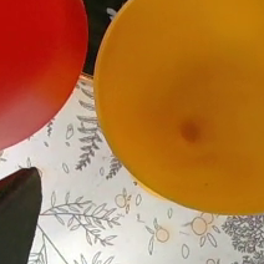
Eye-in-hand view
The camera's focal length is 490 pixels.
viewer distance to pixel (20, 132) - 15.3 cm
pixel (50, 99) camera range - 14.5 cm
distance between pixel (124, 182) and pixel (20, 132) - 16.5 cm
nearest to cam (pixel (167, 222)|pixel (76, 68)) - pixel (76, 68)
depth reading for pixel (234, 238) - 30.9 cm
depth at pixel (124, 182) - 31.2 cm
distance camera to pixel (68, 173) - 31.3 cm
